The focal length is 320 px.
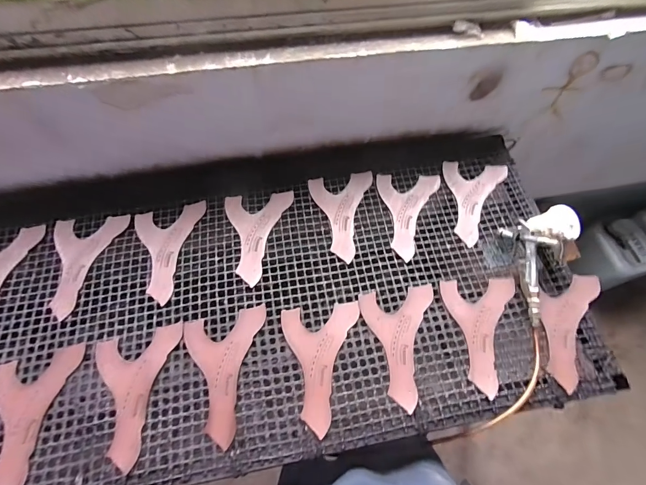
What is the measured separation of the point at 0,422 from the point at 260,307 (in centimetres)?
46.2

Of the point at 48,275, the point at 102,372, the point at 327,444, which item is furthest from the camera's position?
the point at 48,275

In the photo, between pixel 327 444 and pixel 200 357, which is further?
pixel 200 357

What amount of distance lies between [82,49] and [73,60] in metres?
0.03

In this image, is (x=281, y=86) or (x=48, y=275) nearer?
(x=281, y=86)

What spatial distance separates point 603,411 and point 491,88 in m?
1.32

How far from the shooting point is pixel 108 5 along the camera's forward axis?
1.704 feet

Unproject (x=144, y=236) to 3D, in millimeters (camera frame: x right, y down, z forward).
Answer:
(-382, -12, 719)

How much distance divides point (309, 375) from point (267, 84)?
0.54 metres

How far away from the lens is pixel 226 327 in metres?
0.62

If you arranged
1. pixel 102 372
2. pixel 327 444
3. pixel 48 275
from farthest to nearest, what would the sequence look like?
1. pixel 48 275
2. pixel 102 372
3. pixel 327 444

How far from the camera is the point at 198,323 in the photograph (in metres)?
0.63

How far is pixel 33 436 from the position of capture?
1.848ft

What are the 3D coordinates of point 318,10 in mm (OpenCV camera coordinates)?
(-5, -399, 554)

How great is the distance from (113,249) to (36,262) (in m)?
0.16

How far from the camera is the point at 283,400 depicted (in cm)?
57.1

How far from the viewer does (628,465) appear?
3.787 feet

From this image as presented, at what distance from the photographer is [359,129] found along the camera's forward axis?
76.6 centimetres

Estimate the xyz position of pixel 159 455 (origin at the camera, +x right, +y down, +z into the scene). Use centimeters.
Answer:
(-26.4, 34.6, 54.2)

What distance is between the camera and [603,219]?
4.016ft

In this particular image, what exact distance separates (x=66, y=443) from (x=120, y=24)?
694 mm

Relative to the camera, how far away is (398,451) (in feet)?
2.28
